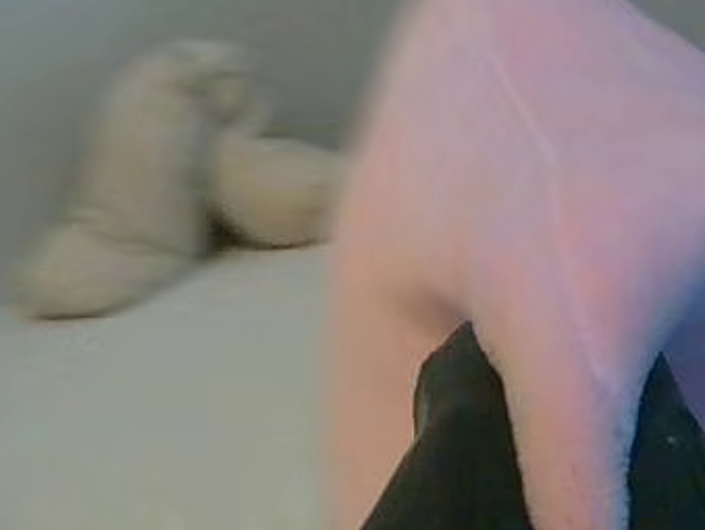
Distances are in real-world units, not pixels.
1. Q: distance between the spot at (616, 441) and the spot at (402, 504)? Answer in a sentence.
It's about 17 mm.
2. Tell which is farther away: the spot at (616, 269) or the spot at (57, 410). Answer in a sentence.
The spot at (57, 410) sits farther back.
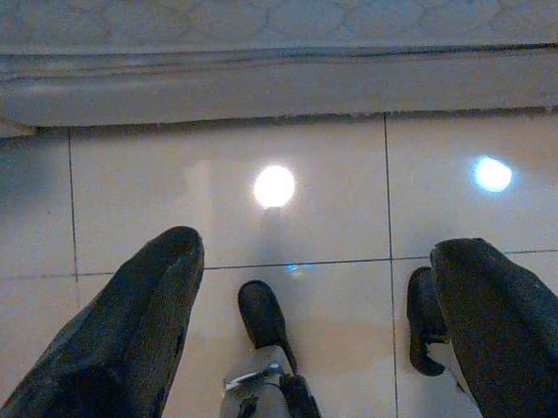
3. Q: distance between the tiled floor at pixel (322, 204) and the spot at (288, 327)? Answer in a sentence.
It's about 228 mm.
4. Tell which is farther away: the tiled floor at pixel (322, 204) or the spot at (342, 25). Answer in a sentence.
The tiled floor at pixel (322, 204) sits farther back.
